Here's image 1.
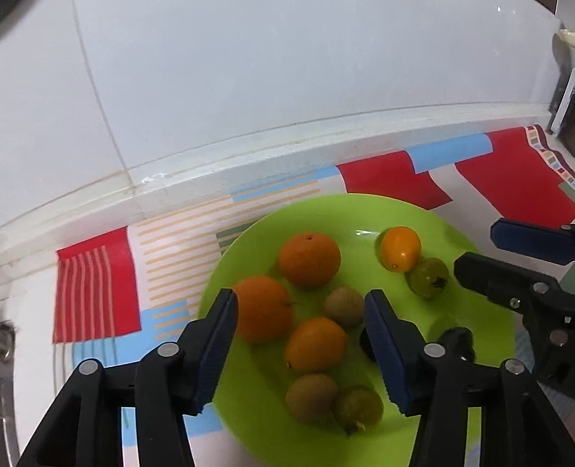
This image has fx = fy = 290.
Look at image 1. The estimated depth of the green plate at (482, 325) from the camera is 16.0 cm.
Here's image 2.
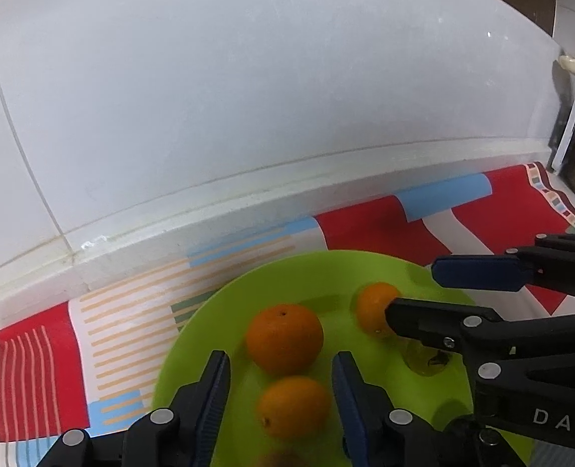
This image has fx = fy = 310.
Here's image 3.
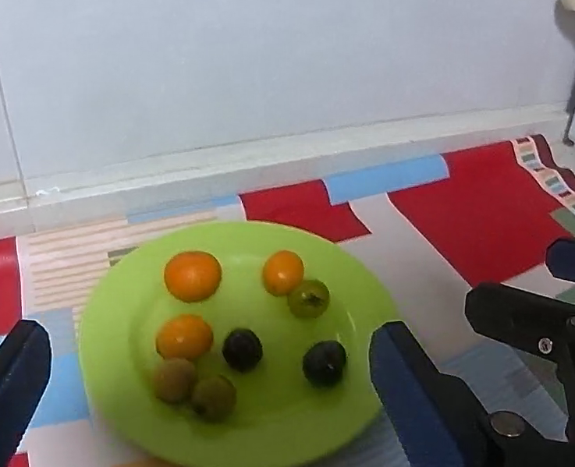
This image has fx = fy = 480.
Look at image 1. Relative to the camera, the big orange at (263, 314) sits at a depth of 16.0 cm.
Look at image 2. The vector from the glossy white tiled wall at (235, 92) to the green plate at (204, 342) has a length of 15.5 cm.
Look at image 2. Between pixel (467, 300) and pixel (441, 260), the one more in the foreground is pixel (441, 260).
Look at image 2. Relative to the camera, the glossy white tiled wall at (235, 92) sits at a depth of 18.1 cm.
